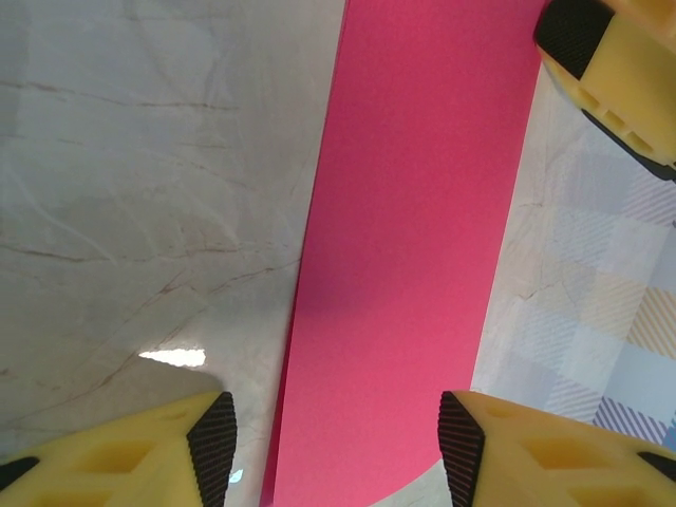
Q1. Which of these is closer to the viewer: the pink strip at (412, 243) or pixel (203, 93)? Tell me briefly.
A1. pixel (203, 93)

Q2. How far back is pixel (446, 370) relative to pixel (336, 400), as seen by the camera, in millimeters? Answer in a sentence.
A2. The gap is 47 millimeters.

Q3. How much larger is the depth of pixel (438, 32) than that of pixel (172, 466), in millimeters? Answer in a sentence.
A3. Pixel (438, 32) sits 42 millimeters further back.

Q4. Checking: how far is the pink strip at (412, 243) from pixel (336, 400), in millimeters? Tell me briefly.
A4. Best guess: 51 millimeters.

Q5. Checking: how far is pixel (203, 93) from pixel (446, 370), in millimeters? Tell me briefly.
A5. About 139 millimeters, straight-line.

